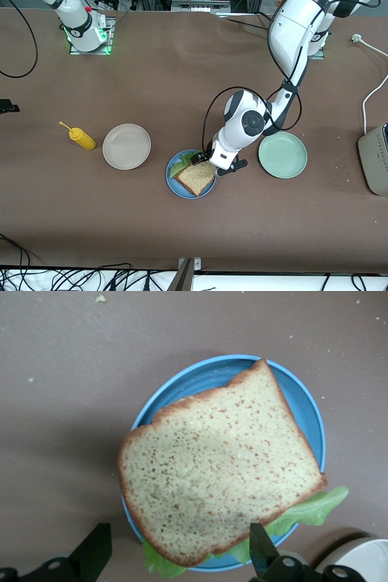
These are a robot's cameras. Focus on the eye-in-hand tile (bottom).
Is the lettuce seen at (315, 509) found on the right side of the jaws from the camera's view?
yes
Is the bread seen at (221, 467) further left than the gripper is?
no
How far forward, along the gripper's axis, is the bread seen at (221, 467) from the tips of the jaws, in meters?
0.019 m
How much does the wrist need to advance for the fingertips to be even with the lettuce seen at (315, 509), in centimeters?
3.8 cm
